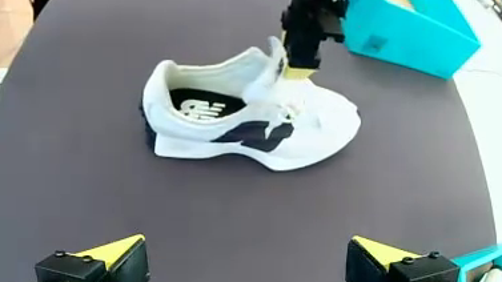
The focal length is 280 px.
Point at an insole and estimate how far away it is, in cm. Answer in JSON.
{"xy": [196, 104], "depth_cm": 34.5}
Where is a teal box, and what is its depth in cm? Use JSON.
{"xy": [430, 39], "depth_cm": 44.6}
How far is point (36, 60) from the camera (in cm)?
37.6
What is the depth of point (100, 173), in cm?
32.5
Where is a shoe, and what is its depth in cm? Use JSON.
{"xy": [261, 132], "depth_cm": 31.4}
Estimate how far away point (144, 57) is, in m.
0.415
